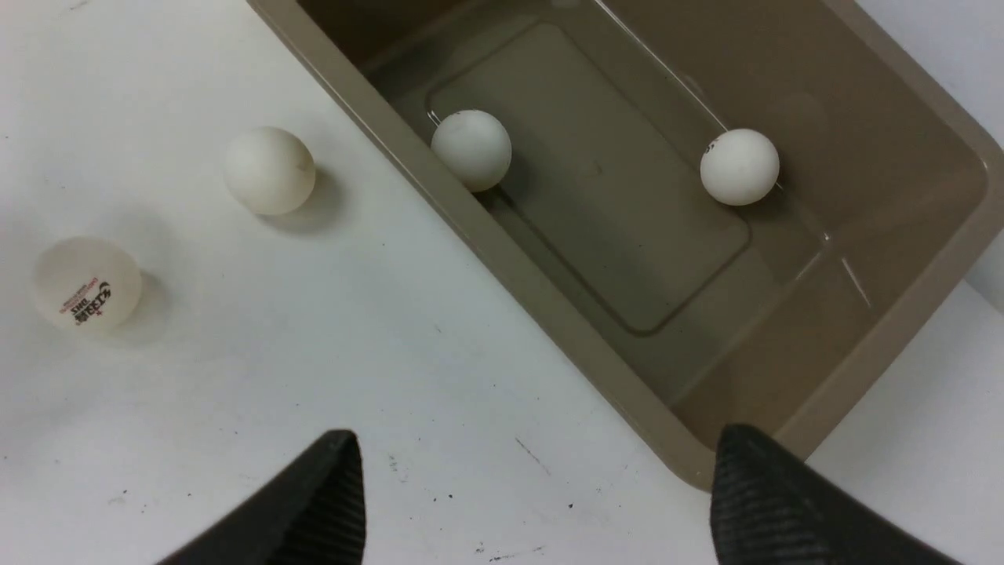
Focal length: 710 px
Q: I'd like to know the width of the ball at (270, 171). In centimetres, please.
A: 3.9 centimetres
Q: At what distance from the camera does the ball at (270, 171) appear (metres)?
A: 0.312 metres
